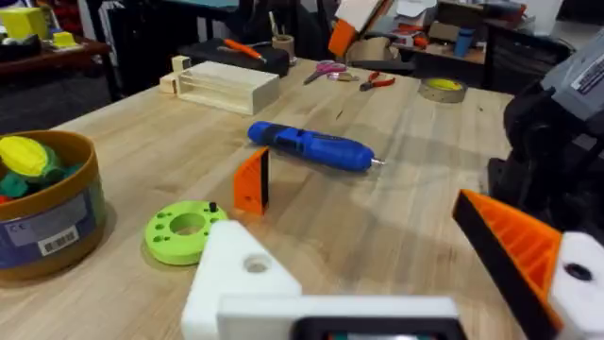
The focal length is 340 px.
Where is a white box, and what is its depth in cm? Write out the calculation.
Pixel: (226, 85)
Edges: (176, 77), (278, 98)
Apparent size = √((278 − 176)² + (98 − 77)²) = 104 px
True size ≈ 21.5 cm
Distance from the camera = focal length × true size / apparent size = 340 × 21.5 / 104 = 70.3 cm
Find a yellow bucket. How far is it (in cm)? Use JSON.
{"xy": [42, 212], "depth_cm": 29.4}
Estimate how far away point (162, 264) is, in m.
0.35
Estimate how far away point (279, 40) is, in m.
0.93
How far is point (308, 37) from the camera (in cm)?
154.5
